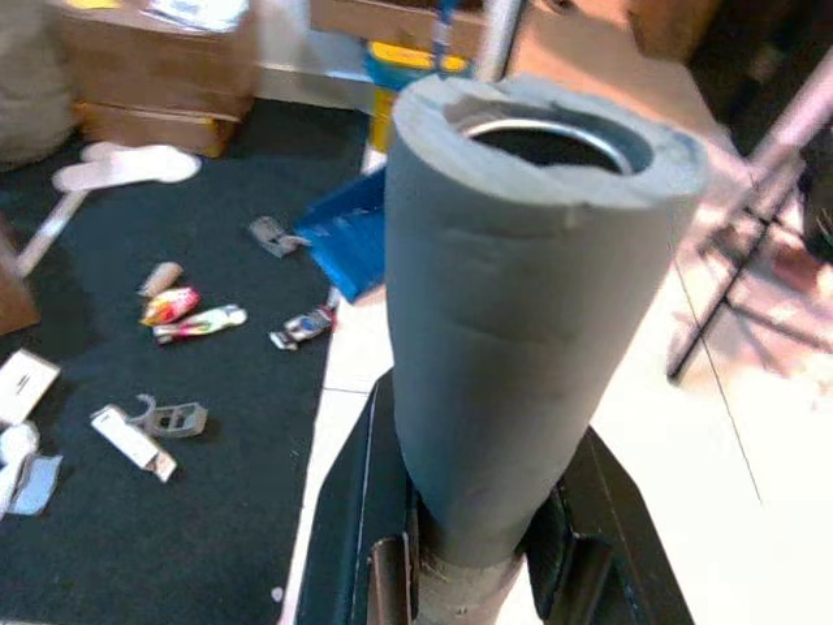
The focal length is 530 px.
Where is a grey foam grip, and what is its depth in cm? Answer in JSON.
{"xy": [527, 266], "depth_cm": 5.0}
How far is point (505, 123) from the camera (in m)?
0.063
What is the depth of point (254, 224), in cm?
116.2
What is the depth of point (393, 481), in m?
0.065
